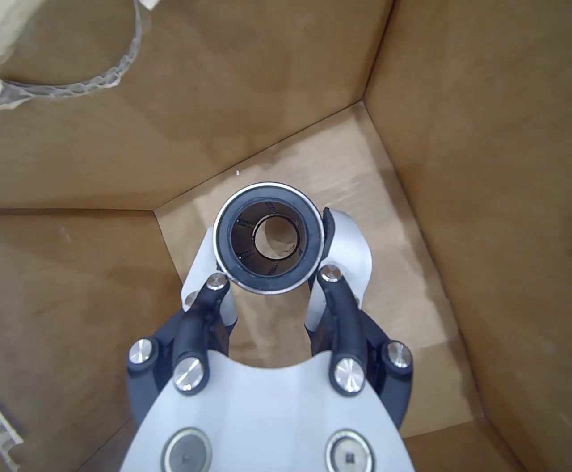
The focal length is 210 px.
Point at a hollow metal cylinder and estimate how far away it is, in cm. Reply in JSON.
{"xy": [269, 228], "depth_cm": 18.8}
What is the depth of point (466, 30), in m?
0.057
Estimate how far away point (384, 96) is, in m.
0.131
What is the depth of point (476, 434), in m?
0.144
